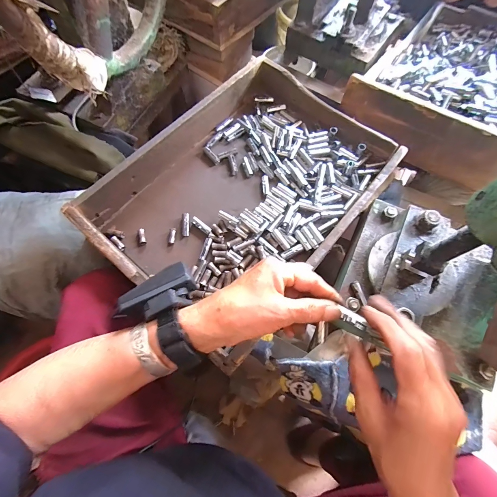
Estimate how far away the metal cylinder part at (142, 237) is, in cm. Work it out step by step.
Edges: (140, 228), (143, 245)
Physical span ≈ 2.8 cm
Span in the image = √((143 − 140)² + (245 − 228)²) = 17 px
Focal length ≈ 270 px
Depth = focal length × physical span / span in the image = 270 × 2.8 / 17 = 44.5 cm
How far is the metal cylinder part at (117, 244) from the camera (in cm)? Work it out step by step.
Edges: (111, 236), (124, 250)
Physical span ≈ 3.1 cm
Span in the image = √((124 − 111)² + (250 − 236)²) = 19 px
Depth = focal length × physical span / span in the image = 270 × 3.1 / 19 = 44.1 cm
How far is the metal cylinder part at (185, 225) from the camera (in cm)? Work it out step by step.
Edges: (185, 212), (185, 237)
Physical span ≈ 4.1 cm
Span in the image = 237 − 212 = 25 px
Depth = focal length × physical span / span in the image = 270 × 4.1 / 25 = 44.3 cm
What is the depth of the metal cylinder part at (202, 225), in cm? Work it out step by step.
Edges: (192, 218), (211, 233)
Physical span ≈ 4.0 cm
Span in the image = √((211 − 192)² + (233 − 218)²) = 24 px
Depth = focal length × physical span / span in the image = 270 × 4.0 / 24 = 45.0 cm
